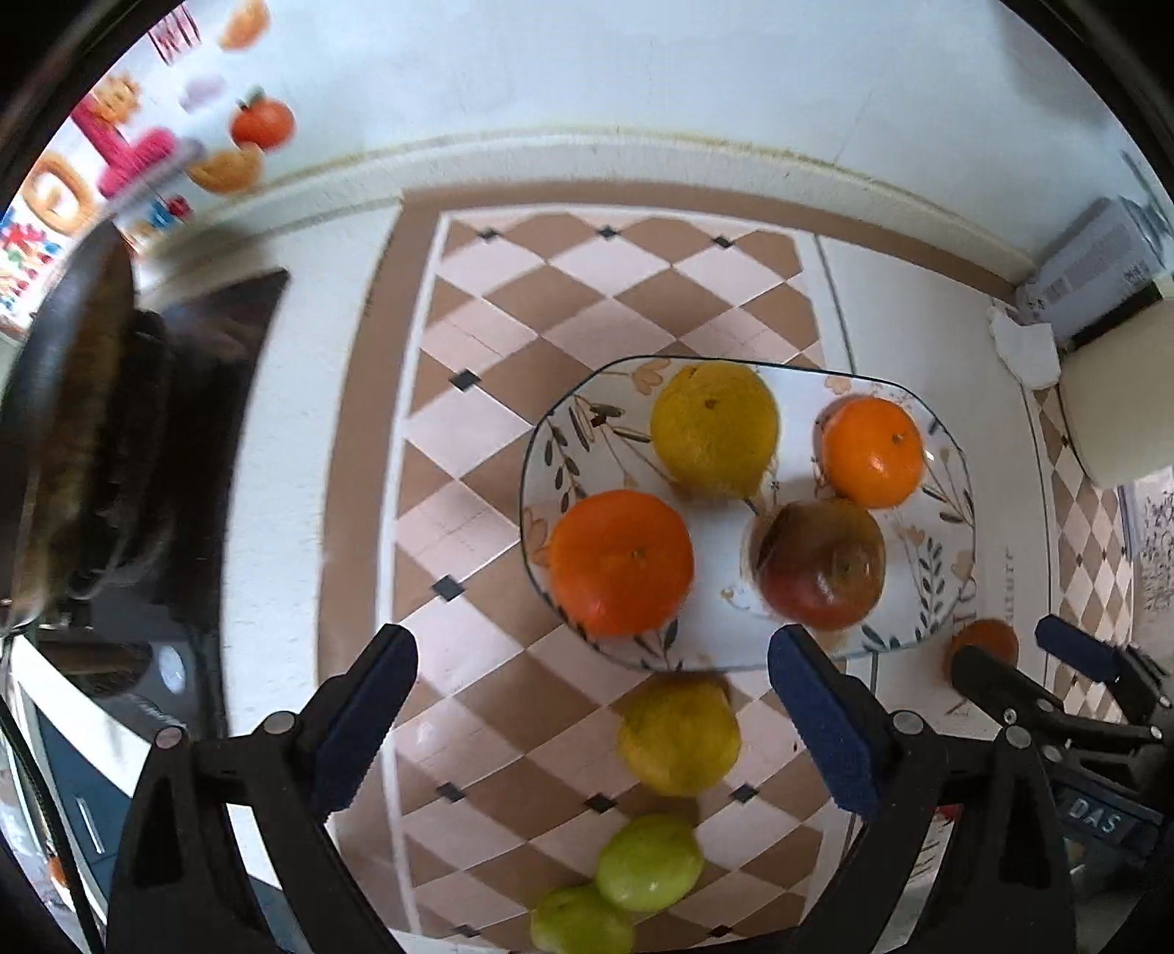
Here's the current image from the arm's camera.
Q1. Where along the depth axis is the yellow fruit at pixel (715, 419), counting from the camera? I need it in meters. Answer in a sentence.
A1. The distance from the camera to the yellow fruit at pixel (715, 419) is 0.177 meters.

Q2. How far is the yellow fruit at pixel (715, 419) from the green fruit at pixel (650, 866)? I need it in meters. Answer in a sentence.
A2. The Euclidean distance from the yellow fruit at pixel (715, 419) to the green fruit at pixel (650, 866) measures 0.207 meters.

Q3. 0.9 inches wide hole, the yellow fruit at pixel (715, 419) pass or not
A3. no

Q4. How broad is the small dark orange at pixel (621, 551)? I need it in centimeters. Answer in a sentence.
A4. In reality, the small dark orange at pixel (621, 551) is 5.9 centimeters wide.

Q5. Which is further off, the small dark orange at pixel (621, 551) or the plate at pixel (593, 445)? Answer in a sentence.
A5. Of the small dark orange at pixel (621, 551) and the plate at pixel (593, 445), the one with the larger depth is the plate.

